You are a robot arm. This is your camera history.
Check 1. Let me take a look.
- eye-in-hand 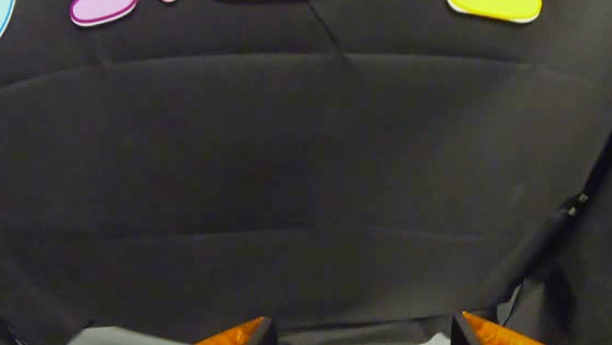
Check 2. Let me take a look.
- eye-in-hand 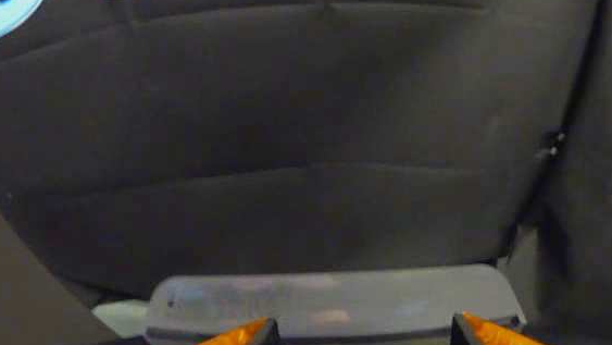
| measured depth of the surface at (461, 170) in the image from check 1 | 526 mm |
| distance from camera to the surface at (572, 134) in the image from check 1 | 485 mm |
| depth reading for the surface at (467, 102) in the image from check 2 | 601 mm |
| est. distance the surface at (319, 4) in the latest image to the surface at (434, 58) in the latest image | 222 mm |
